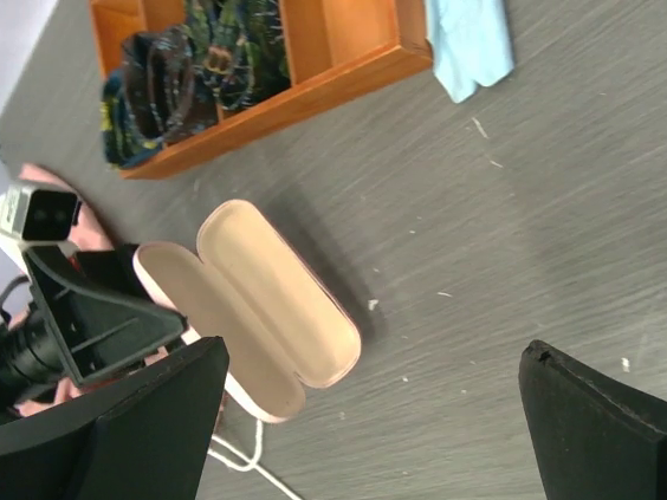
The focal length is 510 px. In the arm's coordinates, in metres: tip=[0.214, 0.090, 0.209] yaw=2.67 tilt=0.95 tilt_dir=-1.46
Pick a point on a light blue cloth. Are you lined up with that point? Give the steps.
Light blue cloth: at (466, 23)
Going straight down, the gripper lands at: (574, 285)
Offset right in the picture ~ -0.068 m
Offset up in the picture ~ 0.160 m
Picture right, in the arm's axes = (cos(yaw), sin(yaw)) = (cos(2.67), sin(2.67)) = (-0.891, 0.454)
Picture up, in the arm's axes = (-sin(yaw), cos(yaw)) = (-0.454, -0.891)
Move = offset right * picture right + offset up * picture up = -0.068 * (-0.891, 0.454) + 0.160 * (-0.454, -0.891) = (-0.012, -0.173) m
Target = tip + move = (0.214, 0.090) + (-0.012, -0.173) = (0.202, -0.083) m
Distance to move = sqrt((-0.012)**2 + (-0.173)**2) = 0.173 m
Lined up (within 0.02 m)? 0.173 >= 0.02, so no
